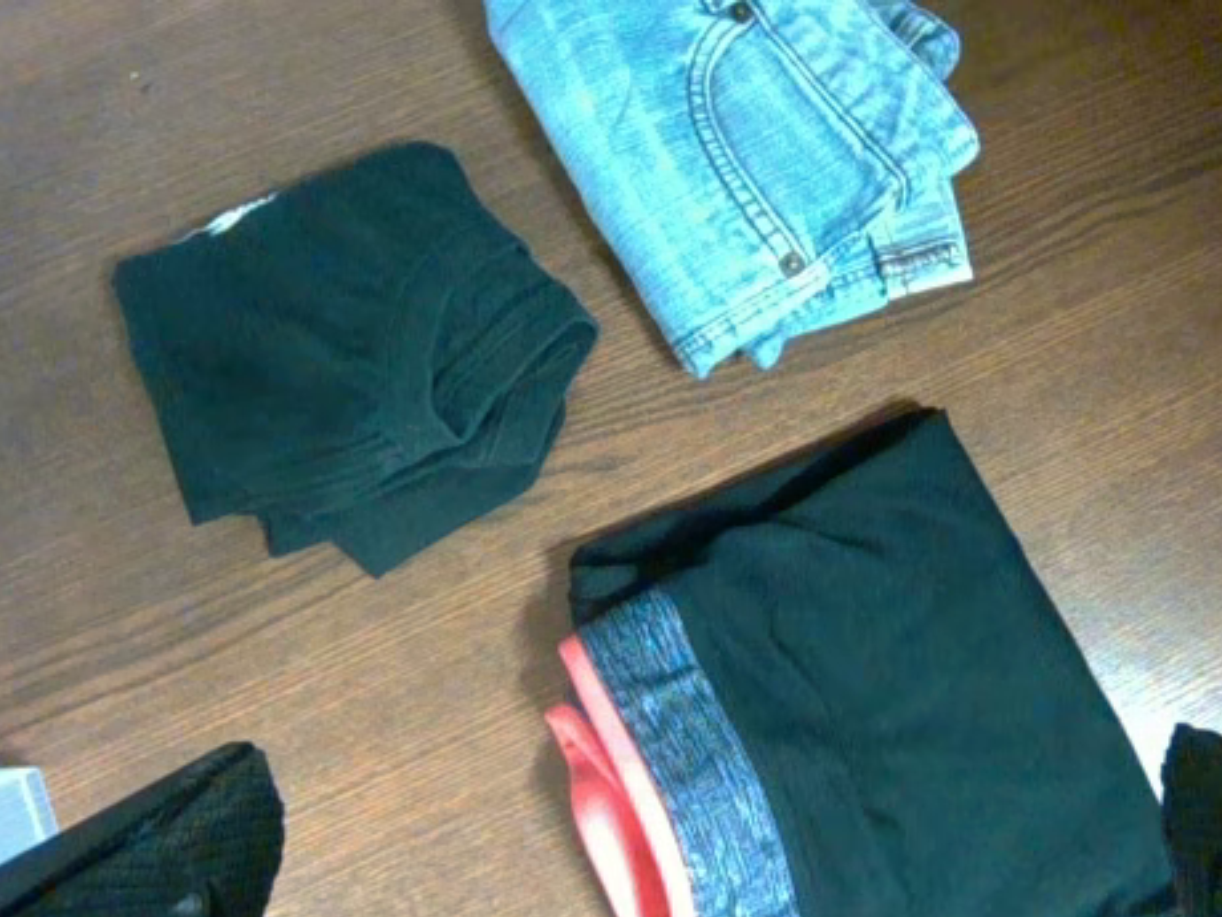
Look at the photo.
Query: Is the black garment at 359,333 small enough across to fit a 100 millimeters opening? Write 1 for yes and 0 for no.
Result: 0
